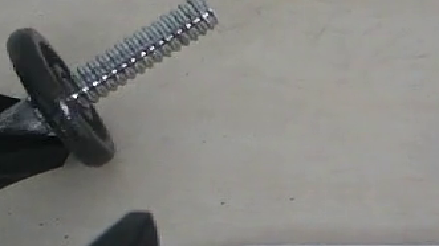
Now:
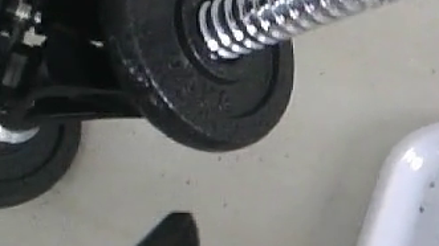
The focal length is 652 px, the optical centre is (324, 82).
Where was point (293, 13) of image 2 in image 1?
moved
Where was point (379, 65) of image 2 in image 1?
[177, 209]
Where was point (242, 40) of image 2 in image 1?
moved
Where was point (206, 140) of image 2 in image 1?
moved
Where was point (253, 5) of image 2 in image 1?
moved
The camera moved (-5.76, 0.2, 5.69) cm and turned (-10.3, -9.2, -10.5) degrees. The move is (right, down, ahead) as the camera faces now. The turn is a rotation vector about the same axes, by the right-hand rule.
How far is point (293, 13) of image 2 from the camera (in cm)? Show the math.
Same point in image 1: it moved, so can't triangulate
Depth ≈ 18.8 cm
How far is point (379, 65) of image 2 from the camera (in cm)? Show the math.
Same point in image 1: (177, 209)
Lens distortion: small
With the camera's turn undone = (177, 209) rotated by (10.3, 9.2, 10.5) degrees = (276, 71)
Shift in x = 276 − 379 = -103 px
Pixels from centre = 276 − 324 = -48 px
Depth = (focal length × move right − pixels from centre × move ahead) / shift = (652 × (-5.76) − (-48) × 5.69) / (-103) = (-3755.52 − (-273.12)) / (-103) = -3482.4 / (-103) = 33.8 cm
